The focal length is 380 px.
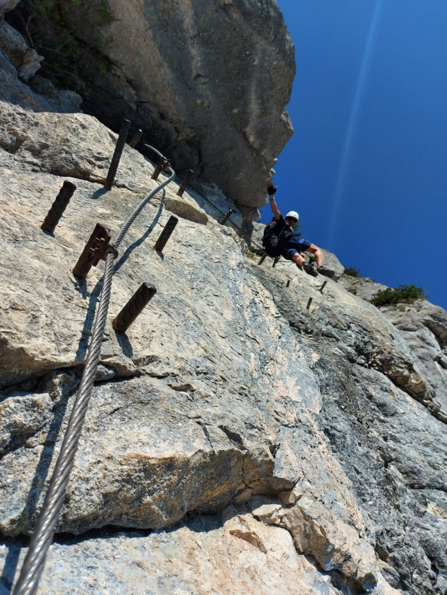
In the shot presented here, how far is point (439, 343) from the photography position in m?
12.4

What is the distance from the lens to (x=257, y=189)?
42.1 feet

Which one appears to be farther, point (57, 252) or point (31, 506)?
point (57, 252)

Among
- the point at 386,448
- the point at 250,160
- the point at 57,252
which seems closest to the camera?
the point at 57,252

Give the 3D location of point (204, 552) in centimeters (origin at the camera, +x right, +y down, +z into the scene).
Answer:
(-15, 202, 298)

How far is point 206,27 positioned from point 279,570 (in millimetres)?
10568

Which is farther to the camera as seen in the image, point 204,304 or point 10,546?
point 204,304

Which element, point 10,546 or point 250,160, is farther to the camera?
point 250,160

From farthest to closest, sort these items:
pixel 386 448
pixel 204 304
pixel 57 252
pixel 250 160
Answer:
1. pixel 250 160
2. pixel 386 448
3. pixel 204 304
4. pixel 57 252

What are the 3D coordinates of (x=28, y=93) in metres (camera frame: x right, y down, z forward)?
(-3.48, -3.65, 6.75)

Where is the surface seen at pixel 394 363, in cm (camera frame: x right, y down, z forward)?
(360, 139, 793)

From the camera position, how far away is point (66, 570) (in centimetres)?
225

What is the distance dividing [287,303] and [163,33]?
6986mm

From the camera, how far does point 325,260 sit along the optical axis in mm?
19938

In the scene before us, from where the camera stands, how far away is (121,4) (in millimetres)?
8594

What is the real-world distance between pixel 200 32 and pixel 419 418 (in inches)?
385

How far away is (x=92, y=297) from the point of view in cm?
361

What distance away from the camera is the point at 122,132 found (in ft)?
18.8

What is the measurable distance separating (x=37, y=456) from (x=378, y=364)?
22.9 feet

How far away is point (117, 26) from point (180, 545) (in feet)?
34.0

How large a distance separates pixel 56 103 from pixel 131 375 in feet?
22.5

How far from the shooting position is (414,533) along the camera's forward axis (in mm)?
5211

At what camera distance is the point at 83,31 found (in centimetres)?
874
